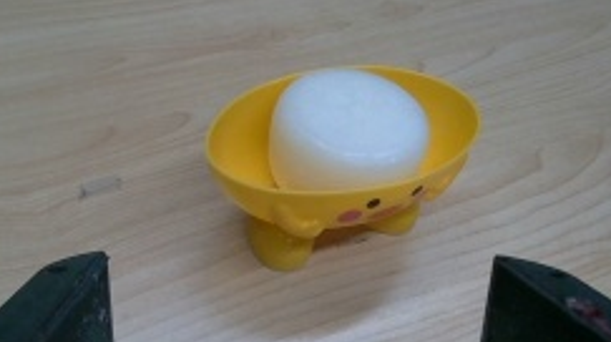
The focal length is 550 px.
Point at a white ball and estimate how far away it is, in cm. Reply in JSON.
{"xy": [348, 129], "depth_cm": 21.3}
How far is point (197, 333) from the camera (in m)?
0.225
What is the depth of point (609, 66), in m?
0.382
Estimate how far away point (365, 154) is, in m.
0.209
